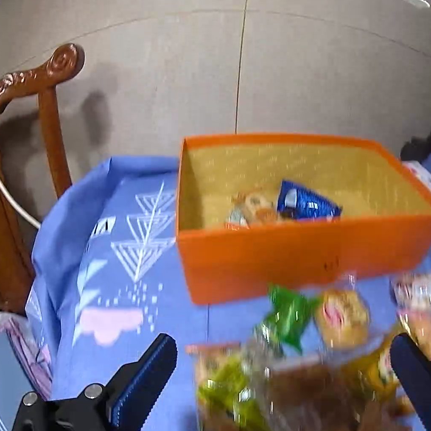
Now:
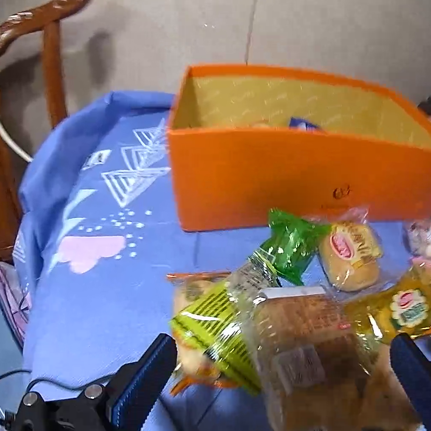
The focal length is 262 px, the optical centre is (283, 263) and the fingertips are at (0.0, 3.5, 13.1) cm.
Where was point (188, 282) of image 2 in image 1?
[205, 354]
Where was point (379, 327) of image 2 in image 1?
[368, 383]
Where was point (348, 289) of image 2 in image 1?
[340, 349]
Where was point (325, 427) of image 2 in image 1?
out of view
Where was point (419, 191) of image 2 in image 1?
[403, 249]
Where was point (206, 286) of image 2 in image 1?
[221, 357]
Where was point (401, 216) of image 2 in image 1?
[388, 270]
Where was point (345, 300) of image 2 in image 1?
[338, 362]
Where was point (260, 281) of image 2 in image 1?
[266, 353]
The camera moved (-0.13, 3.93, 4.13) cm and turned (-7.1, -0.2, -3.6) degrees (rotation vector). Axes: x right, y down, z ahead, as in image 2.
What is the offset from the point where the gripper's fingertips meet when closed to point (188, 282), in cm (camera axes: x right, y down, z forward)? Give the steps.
Same point in image 1: (205, 354)
Lens distortion: too large to triangulate
Depth ≈ 20.5 cm
Right of the camera ≈ -7.8 cm
Down from the camera ≈ 1.5 cm
From the fingertips = (right, down, depth) - fingertips = (-7.8, 1.5, 20.5) - (0.0, 3.5, 13.1) = (-7.8, -2.0, 7.4) cm
Is that point where the fingertips would close? no
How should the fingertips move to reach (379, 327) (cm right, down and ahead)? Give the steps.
Same point in image 1: (368, 383)
Lens distortion: too large to triangulate
Depth ≈ 20.4 cm
Right of the camera ≈ 8.1 cm
Down from the camera ≈ 5.3 cm
From the fingertips = (right, down, depth) - fingertips = (8.1, 5.3, 20.4) - (0.0, 3.5, 13.1) = (8.1, 1.8, 7.3) cm
Is that point where the fingertips would close? no
